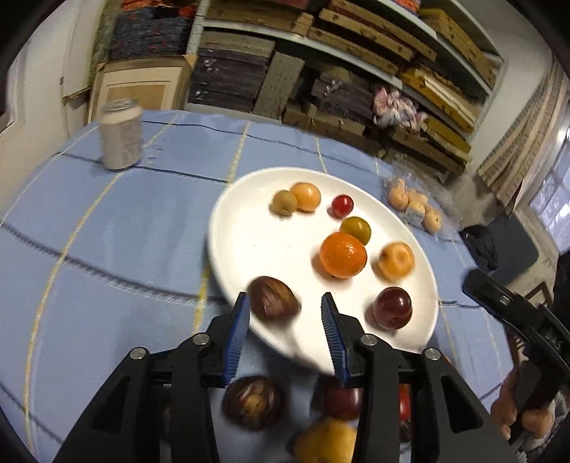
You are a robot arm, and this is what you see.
* **true width of the mandarin at (343,254):** 4.6 cm
* **estimated 3D distance, the white can at (119,121) to the mandarin at (343,254):** 30.0 cm
